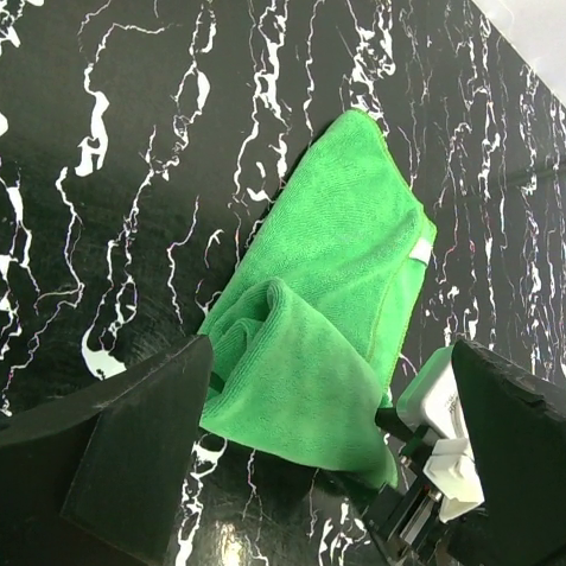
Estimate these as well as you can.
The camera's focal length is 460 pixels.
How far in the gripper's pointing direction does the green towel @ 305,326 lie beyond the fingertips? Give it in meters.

0.076 m.

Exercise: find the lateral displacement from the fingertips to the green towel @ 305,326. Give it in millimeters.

Left: 17 mm.

